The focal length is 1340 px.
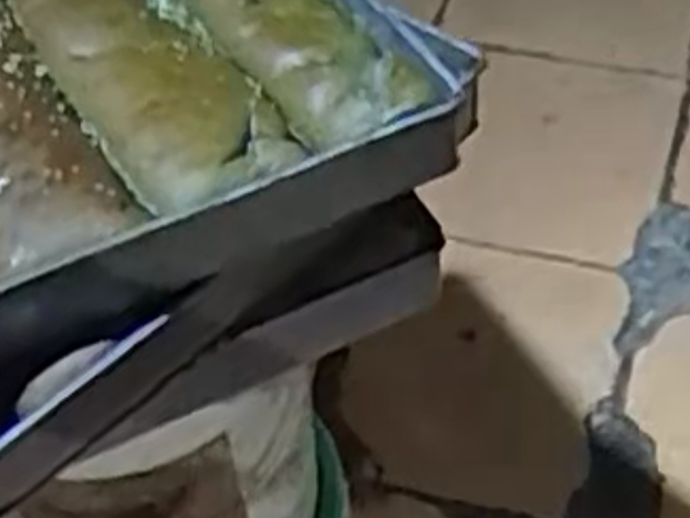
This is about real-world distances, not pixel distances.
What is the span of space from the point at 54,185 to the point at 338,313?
0.206 meters

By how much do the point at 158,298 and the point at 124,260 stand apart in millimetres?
45

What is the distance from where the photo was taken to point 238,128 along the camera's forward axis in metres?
0.745

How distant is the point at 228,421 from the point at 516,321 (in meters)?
1.045

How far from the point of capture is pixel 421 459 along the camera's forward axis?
173.4cm

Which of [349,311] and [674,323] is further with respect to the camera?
[674,323]

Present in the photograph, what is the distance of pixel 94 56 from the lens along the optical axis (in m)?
0.809

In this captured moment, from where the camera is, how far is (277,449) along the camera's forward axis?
0.989m

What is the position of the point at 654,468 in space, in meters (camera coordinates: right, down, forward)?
(0.371, 0.250, 1.634)

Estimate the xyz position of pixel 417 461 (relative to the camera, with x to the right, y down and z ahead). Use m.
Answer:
(0.092, 0.259, 1.733)

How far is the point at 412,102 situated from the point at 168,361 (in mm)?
195

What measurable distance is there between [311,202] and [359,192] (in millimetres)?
28

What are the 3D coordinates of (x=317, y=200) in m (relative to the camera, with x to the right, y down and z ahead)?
(-0.015, -0.032, 0.743)

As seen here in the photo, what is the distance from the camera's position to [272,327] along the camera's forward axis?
2.647 ft

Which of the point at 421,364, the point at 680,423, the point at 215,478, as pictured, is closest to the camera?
the point at 215,478

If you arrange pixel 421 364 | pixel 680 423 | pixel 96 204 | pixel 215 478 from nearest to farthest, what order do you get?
pixel 96 204, pixel 215 478, pixel 680 423, pixel 421 364

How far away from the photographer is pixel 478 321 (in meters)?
1.852

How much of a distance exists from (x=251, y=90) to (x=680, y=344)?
3.445 feet

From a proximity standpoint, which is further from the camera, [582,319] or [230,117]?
[582,319]

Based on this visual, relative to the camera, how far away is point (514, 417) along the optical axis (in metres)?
1.764

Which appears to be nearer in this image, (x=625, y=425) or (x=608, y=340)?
(x=625, y=425)

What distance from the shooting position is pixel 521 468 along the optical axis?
1702 mm

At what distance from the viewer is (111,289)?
0.711m
